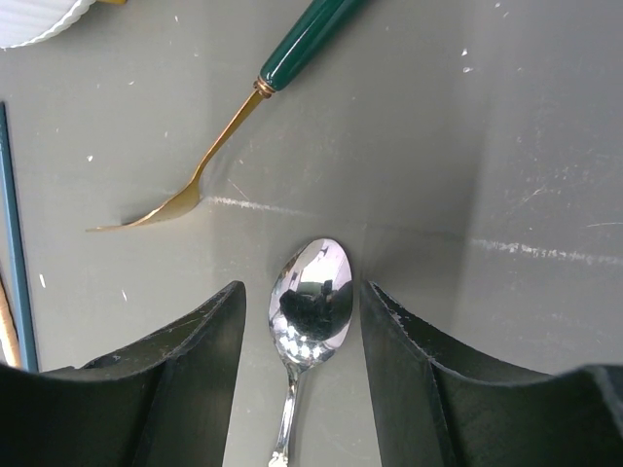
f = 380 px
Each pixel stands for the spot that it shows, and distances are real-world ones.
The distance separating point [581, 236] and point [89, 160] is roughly 0.209 m.
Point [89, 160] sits 0.184 m from the camera.
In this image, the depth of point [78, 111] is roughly 0.178 m.
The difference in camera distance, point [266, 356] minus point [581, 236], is 0.058 m.
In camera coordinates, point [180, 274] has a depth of 0.184 m.
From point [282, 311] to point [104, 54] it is 0.135 m.
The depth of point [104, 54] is 0.164 m.
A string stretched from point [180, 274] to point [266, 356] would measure 0.057 m.
